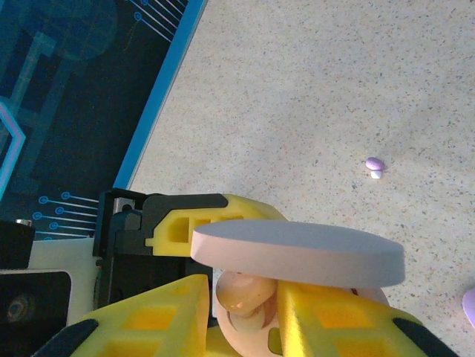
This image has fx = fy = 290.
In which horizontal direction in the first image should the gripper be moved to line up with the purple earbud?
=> right
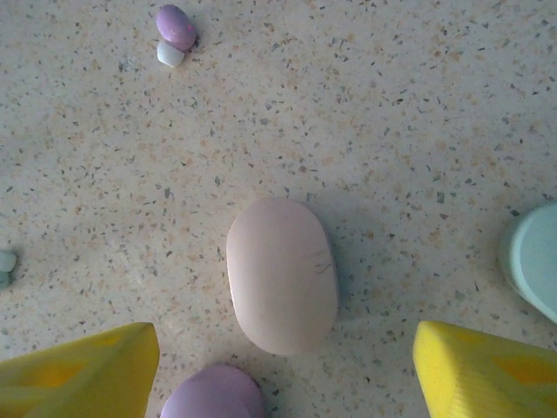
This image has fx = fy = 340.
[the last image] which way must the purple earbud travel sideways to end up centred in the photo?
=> right
